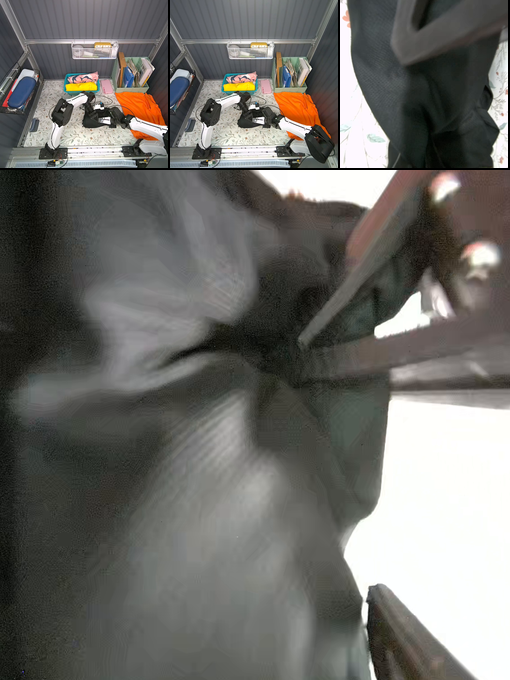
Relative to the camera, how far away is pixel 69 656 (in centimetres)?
5.4

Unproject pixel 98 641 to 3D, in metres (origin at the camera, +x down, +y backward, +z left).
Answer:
(0.038, -0.057, 0.029)

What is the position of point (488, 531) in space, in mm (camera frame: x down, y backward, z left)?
(129, -387, -303)

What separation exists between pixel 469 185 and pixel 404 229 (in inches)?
0.90

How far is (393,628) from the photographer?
72mm

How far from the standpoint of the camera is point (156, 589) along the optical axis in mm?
63

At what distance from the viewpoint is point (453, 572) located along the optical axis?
320 mm

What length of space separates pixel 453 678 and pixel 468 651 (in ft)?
1.380

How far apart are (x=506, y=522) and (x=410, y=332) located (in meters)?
0.526

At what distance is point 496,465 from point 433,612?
219 millimetres

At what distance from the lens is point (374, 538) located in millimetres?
227

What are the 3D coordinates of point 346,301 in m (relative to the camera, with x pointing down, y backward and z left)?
(-0.036, -0.094, -0.029)

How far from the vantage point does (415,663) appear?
0.205 feet

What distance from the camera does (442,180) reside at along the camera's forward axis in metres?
0.065

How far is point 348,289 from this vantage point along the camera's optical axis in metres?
0.092

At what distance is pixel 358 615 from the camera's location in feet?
0.267
